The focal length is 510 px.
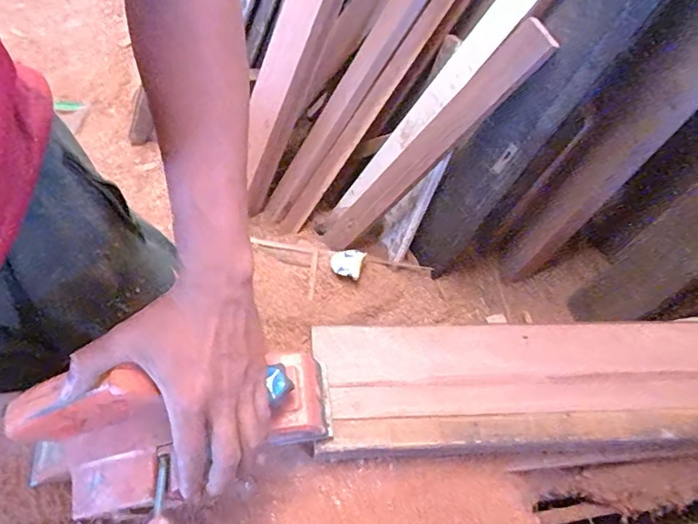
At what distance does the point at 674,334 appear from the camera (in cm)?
60.6

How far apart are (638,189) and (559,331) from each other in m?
0.774

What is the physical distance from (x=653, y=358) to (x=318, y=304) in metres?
0.914

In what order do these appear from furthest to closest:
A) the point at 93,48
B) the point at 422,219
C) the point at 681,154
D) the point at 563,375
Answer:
the point at 93,48 → the point at 422,219 → the point at 681,154 → the point at 563,375

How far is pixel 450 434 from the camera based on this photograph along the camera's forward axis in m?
0.508

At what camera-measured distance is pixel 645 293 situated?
4.286 feet

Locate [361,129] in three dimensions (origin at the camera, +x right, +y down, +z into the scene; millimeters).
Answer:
(37, -384, 1467)

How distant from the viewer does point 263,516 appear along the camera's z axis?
18.85 inches

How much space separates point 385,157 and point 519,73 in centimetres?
42.8

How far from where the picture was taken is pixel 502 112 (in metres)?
1.103

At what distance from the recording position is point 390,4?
4.591 ft

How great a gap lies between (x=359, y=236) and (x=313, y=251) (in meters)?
0.141

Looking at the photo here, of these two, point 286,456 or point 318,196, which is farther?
point 318,196

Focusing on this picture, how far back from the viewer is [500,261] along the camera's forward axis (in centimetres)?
135.4

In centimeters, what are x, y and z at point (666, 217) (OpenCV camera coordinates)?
(72.9, -10.3, 116.2)

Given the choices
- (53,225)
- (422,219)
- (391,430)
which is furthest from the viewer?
(422,219)

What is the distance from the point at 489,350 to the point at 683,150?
750 mm

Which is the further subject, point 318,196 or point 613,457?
point 318,196

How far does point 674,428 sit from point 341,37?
1376 millimetres

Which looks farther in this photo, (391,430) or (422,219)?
(422,219)

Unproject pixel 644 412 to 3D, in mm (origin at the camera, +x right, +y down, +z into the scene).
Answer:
(321, 163, 551)

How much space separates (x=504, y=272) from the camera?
4.520 feet

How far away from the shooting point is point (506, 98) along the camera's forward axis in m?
1.097
